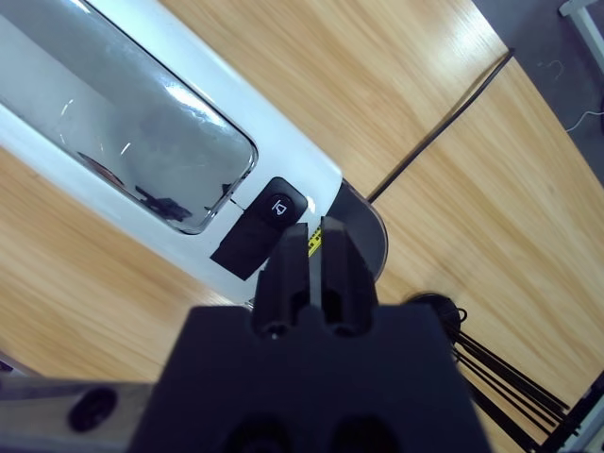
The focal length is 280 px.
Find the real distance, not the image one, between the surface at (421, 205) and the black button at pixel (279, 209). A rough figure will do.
12 inches
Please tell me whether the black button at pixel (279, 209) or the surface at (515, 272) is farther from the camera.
The surface at (515, 272)
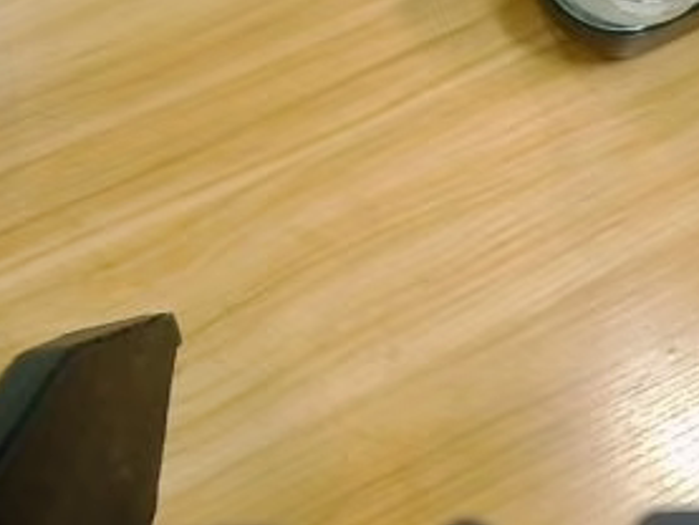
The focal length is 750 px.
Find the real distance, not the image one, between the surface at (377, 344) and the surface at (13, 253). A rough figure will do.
5 inches
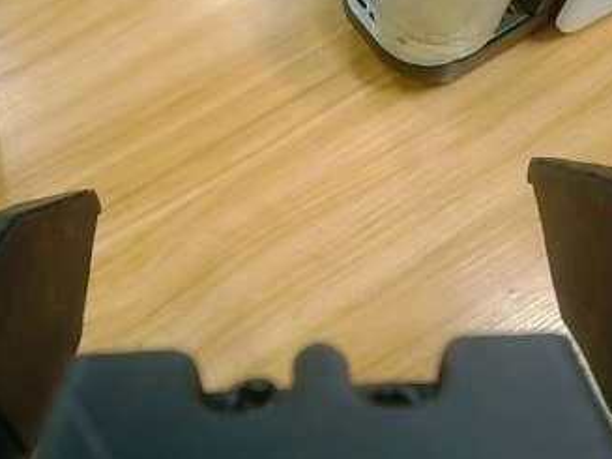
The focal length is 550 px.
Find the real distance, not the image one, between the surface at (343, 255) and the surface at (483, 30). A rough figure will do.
5 inches
